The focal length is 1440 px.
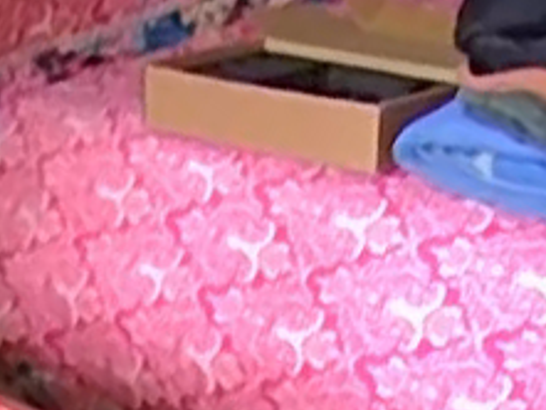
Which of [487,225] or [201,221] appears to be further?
[201,221]

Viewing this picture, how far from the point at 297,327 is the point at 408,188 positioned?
0.199 metres

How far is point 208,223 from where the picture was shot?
174.9cm

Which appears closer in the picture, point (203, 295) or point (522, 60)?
point (522, 60)

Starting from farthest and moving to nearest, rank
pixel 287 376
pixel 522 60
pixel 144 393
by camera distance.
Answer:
pixel 144 393, pixel 287 376, pixel 522 60

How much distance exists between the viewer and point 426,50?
2107 mm

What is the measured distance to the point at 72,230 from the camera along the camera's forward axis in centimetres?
186.6

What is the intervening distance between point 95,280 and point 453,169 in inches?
19.83

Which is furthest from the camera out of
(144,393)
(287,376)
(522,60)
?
(144,393)

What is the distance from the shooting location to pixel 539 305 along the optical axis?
1.466 meters

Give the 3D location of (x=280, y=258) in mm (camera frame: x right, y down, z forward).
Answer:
(9, 62, 1678)

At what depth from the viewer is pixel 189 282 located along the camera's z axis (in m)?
1.748

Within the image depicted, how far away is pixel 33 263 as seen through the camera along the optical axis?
6.221 ft

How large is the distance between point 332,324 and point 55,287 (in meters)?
0.440

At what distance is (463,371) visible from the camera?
4.900 feet

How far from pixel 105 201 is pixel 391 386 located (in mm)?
496

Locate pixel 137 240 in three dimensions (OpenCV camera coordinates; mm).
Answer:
(-170, 45, 1805)

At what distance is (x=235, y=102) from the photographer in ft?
5.669

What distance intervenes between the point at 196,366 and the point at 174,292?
9.8 cm

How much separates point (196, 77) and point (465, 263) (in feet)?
1.364

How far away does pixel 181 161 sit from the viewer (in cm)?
179.8

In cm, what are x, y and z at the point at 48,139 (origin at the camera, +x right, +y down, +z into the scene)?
(-29.7, -8.6, 191.2)

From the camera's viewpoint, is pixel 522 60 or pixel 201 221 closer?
pixel 522 60
